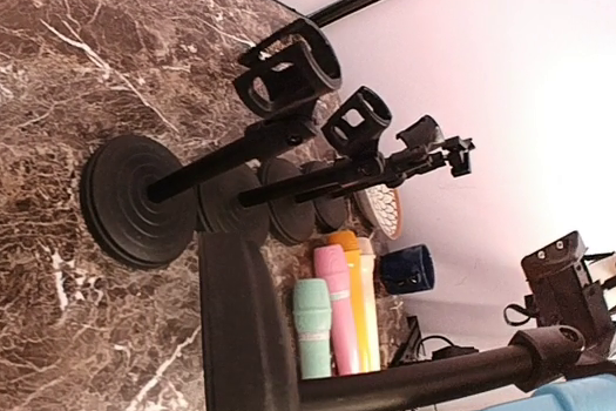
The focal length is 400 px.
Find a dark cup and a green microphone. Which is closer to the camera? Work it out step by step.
Dark cup: pixel (407, 270), depth ≈ 70.2 cm
Green microphone: pixel (313, 314), depth ≈ 44.2 cm
Comparison: 44.2 < 70.2
Answer: green microphone
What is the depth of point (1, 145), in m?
0.235
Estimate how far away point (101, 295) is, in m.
0.278
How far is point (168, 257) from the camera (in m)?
0.319
